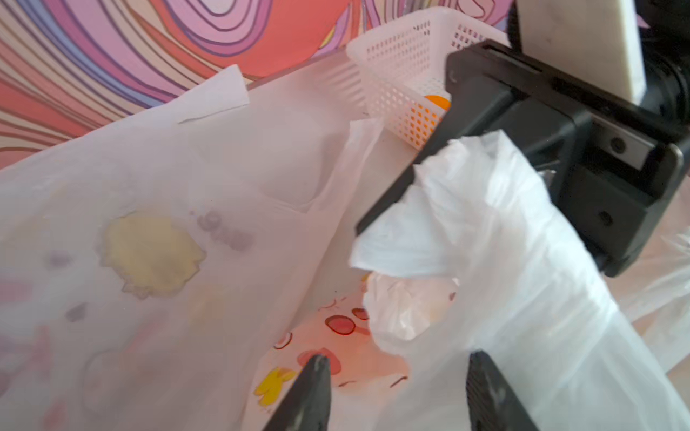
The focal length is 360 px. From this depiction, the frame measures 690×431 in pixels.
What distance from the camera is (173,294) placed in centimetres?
37.2

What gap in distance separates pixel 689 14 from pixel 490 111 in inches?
4.03

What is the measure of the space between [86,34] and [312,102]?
274 millimetres

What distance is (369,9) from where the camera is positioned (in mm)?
707

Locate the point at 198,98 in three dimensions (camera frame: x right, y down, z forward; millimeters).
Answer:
(-191, -149, 502)

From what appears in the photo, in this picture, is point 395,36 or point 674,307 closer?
point 674,307

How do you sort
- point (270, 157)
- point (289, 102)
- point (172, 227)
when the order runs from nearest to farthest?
1. point (172, 227)
2. point (270, 157)
3. point (289, 102)

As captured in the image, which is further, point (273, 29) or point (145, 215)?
point (273, 29)

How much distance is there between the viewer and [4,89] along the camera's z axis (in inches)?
16.28

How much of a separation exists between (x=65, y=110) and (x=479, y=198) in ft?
1.711

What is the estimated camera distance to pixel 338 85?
0.596 m

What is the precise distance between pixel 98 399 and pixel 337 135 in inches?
14.07

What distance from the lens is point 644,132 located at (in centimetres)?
11.0

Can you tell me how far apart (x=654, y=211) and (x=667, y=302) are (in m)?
0.106

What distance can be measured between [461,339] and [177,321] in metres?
0.316

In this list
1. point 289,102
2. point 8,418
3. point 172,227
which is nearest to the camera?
point 8,418

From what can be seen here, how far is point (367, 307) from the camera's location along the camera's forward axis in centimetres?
13.6

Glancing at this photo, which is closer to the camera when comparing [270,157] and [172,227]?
[172,227]

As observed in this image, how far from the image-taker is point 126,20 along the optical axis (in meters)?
0.447

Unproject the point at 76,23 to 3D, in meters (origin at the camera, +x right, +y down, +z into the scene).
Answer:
(-0.286, -0.198, 0.419)

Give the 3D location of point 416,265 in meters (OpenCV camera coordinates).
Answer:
(0.024, 0.015, 0.117)

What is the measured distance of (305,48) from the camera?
0.651 m

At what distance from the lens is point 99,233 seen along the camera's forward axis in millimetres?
408
